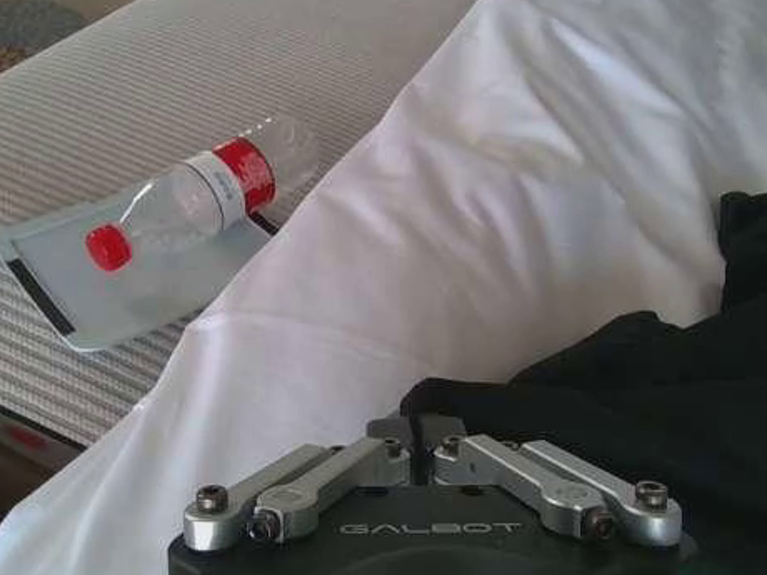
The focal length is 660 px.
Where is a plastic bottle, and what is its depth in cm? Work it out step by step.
Pixel: (217, 187)
Endpoints: (185, 162), (219, 230)
Size in pixels = √((219 − 185)² + (230 − 162)²) = 76 px
Physical size ≈ 5.8 cm
Depth = focal length × physical size ÷ size in pixels = 660 × 5.8 ÷ 76 = 50.4 cm
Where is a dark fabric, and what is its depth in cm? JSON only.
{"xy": [762, 410], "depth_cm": 24.2}
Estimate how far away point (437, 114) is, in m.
0.474
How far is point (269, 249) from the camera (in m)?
0.327
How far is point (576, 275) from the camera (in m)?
0.334
